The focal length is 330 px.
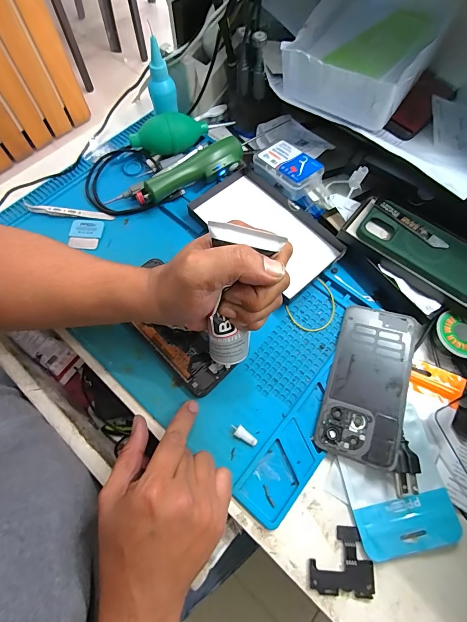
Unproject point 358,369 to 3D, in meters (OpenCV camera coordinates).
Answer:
(0.131, 0.061, 0.340)

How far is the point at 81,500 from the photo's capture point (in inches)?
11.86

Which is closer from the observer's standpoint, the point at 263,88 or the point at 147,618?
the point at 147,618

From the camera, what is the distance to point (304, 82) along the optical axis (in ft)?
1.203

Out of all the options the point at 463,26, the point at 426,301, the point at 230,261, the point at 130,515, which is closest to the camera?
the point at 230,261

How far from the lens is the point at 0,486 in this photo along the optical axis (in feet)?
0.849

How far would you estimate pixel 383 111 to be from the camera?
34.2cm

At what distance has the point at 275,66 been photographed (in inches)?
16.58

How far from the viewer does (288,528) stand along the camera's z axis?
299 millimetres

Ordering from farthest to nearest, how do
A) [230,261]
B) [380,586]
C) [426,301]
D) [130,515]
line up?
1. [426,301]
2. [380,586]
3. [130,515]
4. [230,261]

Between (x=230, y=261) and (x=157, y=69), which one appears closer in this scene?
(x=230, y=261)

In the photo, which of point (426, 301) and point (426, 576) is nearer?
point (426, 576)

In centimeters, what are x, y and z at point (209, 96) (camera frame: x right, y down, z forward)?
(-3.5, -31.3, 46.5)

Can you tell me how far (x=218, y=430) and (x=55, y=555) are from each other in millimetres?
152

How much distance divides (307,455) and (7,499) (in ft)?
0.818

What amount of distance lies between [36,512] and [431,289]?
0.420 metres

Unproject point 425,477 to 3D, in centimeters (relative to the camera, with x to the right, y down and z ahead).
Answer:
(18.0, 15.5, 30.7)

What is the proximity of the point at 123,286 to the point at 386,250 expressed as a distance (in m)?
0.283

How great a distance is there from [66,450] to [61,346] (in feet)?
0.447

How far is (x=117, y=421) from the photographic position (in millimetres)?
417

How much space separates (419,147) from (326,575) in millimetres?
446

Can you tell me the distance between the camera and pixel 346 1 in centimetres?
38.5

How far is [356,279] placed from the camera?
39.5 centimetres
